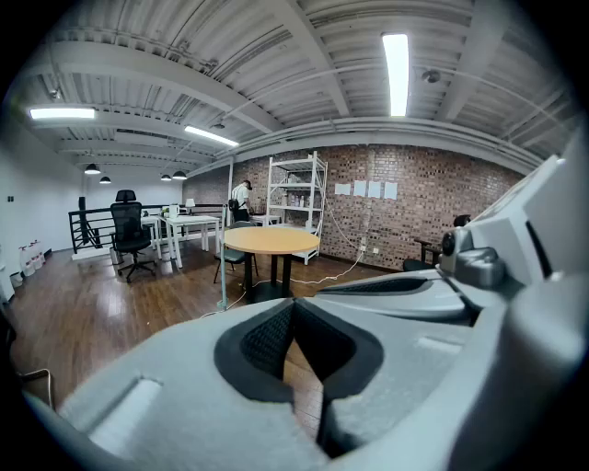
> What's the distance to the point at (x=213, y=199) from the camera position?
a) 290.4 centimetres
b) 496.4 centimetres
b
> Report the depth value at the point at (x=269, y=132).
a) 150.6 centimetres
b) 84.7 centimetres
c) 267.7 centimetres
c
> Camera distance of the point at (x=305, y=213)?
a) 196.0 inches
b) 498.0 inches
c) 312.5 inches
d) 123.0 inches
d
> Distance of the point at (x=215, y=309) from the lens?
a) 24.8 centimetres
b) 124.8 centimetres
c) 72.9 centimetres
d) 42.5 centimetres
b
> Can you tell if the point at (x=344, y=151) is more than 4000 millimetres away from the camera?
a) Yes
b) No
b
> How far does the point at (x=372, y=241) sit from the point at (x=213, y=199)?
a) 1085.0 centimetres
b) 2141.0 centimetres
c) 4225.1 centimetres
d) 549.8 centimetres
d
